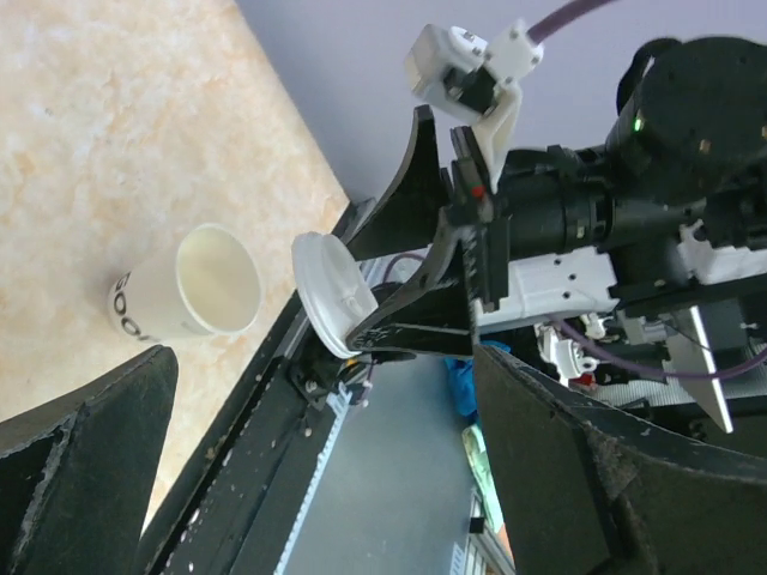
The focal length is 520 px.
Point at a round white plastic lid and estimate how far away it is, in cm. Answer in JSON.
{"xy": [333, 288], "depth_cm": 32.3}
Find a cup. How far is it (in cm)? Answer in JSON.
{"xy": [163, 286], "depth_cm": 37.6}
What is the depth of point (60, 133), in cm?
44.0
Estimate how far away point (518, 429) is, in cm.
11.3
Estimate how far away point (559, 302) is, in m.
0.521
